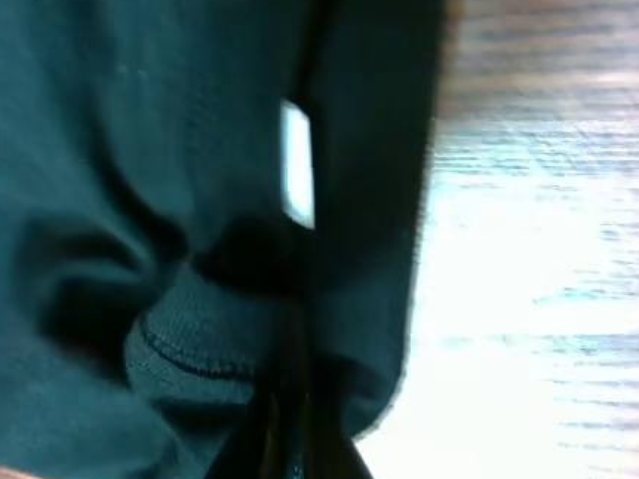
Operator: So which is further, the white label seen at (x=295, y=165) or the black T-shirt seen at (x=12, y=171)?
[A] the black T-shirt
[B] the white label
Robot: A
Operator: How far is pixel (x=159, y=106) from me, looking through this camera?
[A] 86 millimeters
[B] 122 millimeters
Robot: B
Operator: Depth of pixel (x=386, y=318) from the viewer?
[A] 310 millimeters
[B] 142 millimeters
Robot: B
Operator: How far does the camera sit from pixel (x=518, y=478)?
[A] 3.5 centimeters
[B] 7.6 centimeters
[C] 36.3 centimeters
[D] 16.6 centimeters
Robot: D
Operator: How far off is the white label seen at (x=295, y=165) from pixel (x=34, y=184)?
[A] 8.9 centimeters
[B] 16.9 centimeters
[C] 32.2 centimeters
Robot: A
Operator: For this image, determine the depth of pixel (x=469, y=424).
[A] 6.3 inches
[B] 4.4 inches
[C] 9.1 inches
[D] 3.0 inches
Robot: A
